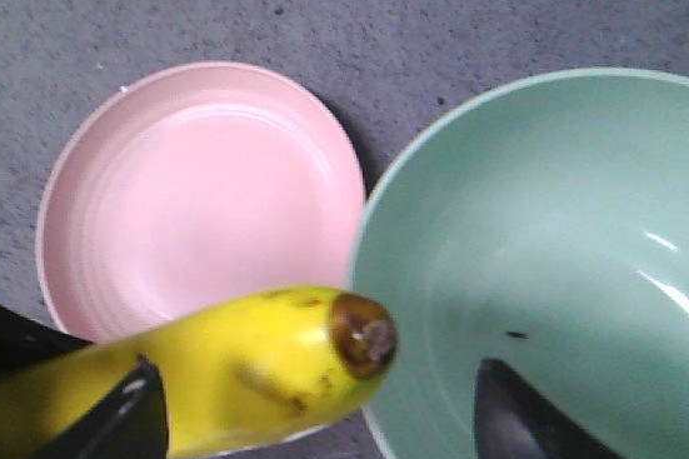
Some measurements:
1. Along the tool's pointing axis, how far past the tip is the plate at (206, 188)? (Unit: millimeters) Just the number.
262
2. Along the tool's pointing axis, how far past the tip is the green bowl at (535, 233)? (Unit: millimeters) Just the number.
190
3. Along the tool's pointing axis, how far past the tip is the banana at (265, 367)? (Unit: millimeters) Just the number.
20
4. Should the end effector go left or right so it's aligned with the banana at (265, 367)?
left
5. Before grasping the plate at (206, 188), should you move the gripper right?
no
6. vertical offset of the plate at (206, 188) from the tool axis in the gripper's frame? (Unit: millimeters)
down by 32
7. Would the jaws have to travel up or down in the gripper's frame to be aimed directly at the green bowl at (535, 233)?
down
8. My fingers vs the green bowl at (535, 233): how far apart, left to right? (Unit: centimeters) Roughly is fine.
right by 11
